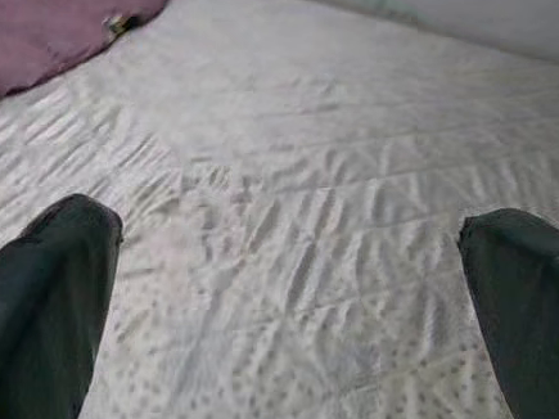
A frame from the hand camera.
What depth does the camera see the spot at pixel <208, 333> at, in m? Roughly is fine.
Roughly 0.52 m.
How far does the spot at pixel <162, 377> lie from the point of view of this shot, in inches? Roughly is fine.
Maybe 19 in.
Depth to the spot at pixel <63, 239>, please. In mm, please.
Somewhere near 74 mm.
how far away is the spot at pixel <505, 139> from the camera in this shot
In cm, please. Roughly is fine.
The spot at pixel <505, 139> sits about 96 cm away.
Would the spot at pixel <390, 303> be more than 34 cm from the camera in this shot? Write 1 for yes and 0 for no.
1
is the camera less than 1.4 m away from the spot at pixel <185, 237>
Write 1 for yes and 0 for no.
1
